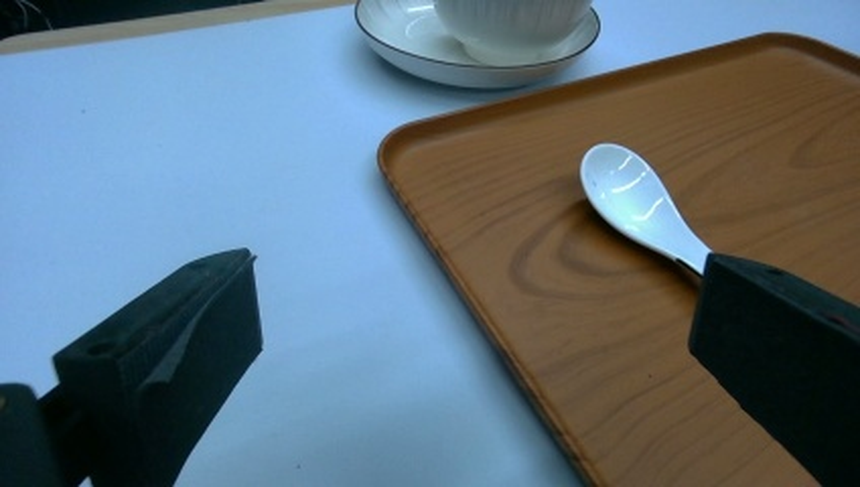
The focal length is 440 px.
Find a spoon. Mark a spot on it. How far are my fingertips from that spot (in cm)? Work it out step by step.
Where the fingertips would meet: at (467, 273), depth ≈ 11.4 cm
Spoon: at (641, 205), depth ≈ 22.1 cm
Forward = object depth - fingertip depth = 22.1 - 11.4 = 10.7 cm
Right of the fingertips ≈ 9.7 cm
Down from the fingertips ≈ -2.7 cm
Straight-line distance = √(forward² + right² + down²) = √(10.7² + 9.7² + (-2.7)²) = 14.7 cm
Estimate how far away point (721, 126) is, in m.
0.287
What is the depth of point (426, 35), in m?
0.350
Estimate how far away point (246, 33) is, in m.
0.363
